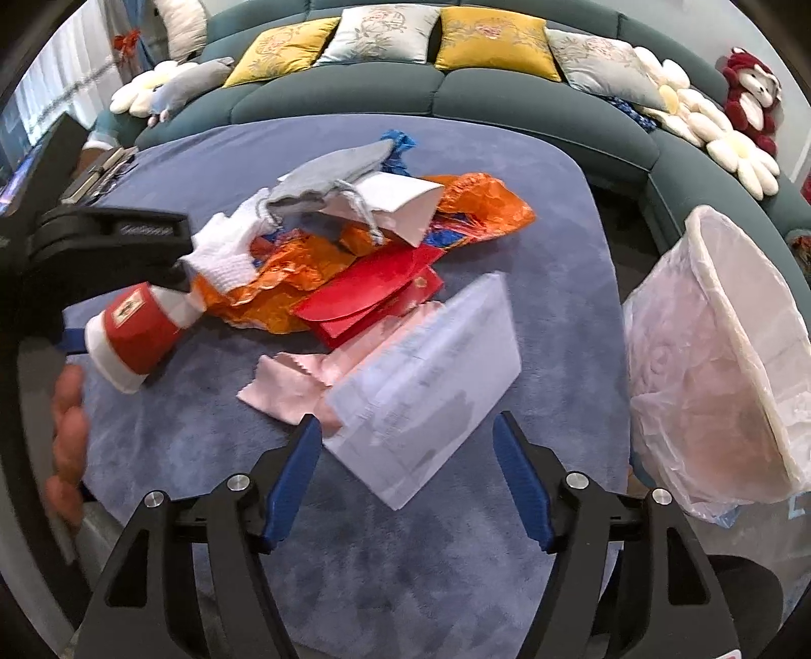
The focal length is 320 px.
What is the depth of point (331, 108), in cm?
73.0
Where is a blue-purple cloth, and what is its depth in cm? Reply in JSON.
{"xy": [446, 577], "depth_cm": 13.0}
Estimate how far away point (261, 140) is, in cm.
37.7
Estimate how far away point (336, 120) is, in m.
0.396
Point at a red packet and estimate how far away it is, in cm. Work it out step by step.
Position in the image: (384, 284)
Edge pixels: (308, 325), (437, 258)
Apparent span = sqrt((437 - 308)**2 + (325 - 258)**2) = 145 px
Actual span ~ 8.9 cm
Depth = focal length * actual span / apparent span = 320 * 8.9 / 145 = 19.6 cm
